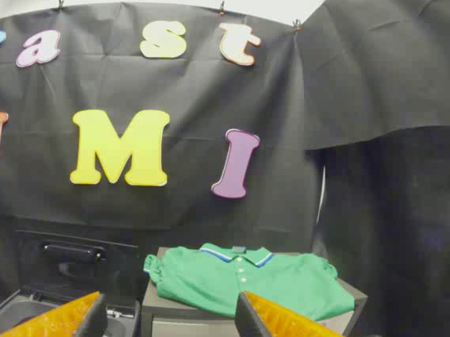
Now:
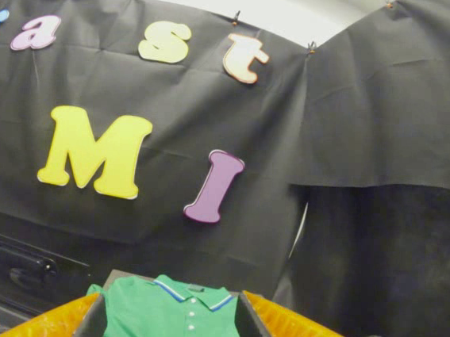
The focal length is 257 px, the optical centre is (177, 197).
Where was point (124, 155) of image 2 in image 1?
[148, 146]
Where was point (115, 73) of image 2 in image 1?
[124, 74]
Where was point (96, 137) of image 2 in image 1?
[119, 134]
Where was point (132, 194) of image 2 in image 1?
[162, 181]
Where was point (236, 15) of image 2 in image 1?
[221, 5]
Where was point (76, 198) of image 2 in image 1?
[110, 194]
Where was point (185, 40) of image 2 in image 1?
[181, 35]
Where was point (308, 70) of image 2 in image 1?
[298, 46]
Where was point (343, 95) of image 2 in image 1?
[334, 64]
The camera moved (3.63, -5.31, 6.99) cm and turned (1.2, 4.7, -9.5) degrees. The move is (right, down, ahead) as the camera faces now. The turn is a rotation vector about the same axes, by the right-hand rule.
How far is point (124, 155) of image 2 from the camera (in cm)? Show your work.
Same point in image 1: (148, 146)
Lens distortion: too large to triangulate
Depth ≈ 86.2 cm
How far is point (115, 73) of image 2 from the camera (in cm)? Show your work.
Same point in image 1: (124, 74)
Lens distortion: too large to triangulate
Depth ≈ 82.3 cm
